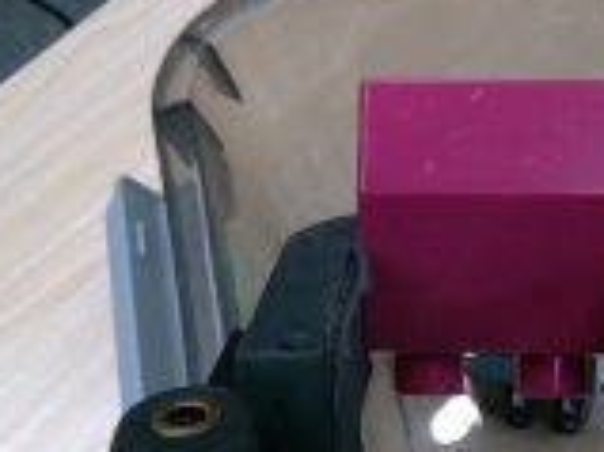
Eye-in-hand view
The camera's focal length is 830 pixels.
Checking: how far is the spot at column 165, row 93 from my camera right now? Approximately 21.9 cm.
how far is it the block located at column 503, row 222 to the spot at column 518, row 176 Around 0.5 cm.
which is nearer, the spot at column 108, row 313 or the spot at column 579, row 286 Going with the spot at column 579, row 286.
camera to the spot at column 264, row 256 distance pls Around 24.2 cm.
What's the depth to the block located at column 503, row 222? Estimated at 9.2 cm.
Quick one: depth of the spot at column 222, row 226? The depth is 21.3 cm.
